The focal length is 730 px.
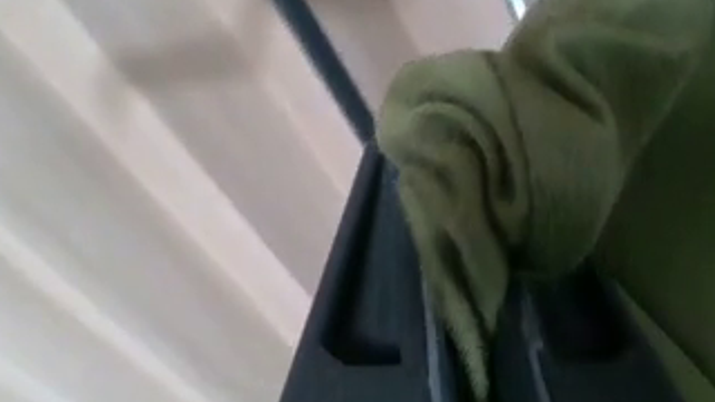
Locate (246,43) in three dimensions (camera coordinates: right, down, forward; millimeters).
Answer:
(-115, -166, 768)

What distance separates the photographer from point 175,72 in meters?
0.762

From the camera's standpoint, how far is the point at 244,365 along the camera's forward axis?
1.098 m

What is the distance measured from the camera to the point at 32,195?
85.3cm

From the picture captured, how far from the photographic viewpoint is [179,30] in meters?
0.737

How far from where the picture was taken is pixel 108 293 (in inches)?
37.89

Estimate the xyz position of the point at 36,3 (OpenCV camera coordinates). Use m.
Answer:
(-0.303, -0.188, 0.700)

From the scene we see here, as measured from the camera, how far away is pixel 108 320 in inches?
39.10

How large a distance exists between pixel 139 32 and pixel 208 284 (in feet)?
1.267

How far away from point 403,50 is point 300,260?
0.320m

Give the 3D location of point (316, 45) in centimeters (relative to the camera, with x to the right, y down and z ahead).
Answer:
(-2.8, -10.8, 50.5)

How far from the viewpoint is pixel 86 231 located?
901 mm

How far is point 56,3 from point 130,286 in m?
0.401

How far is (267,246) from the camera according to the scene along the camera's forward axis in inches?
36.19

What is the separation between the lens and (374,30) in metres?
0.749

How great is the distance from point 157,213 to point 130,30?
0.256m

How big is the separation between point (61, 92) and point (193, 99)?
0.447 ft
